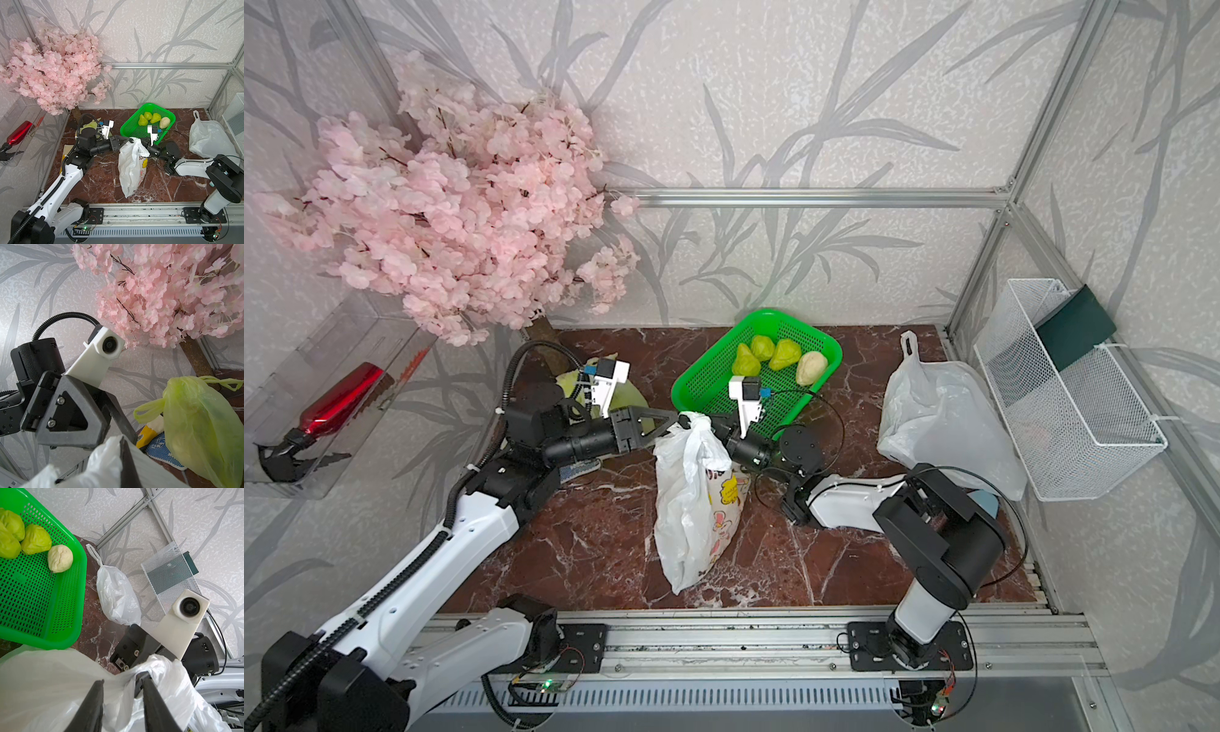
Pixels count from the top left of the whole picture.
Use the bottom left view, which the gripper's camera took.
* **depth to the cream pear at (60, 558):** 0.43 metres.
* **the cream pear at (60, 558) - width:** 0.08 metres.
